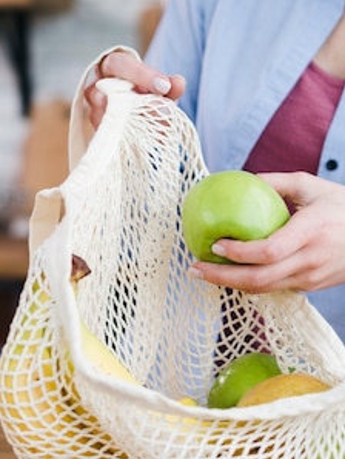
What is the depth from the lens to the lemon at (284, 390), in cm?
97.4
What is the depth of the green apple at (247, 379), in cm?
108.0
